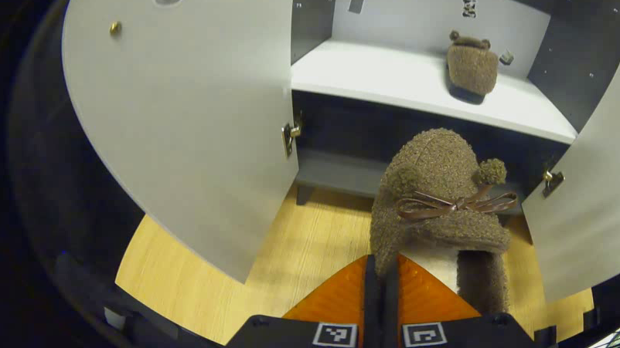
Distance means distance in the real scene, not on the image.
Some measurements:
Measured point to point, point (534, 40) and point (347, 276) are sixty-two centimetres apart.
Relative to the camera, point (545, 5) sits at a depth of twenty-one centimetres.
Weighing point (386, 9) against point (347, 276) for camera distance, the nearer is point (347, 276).
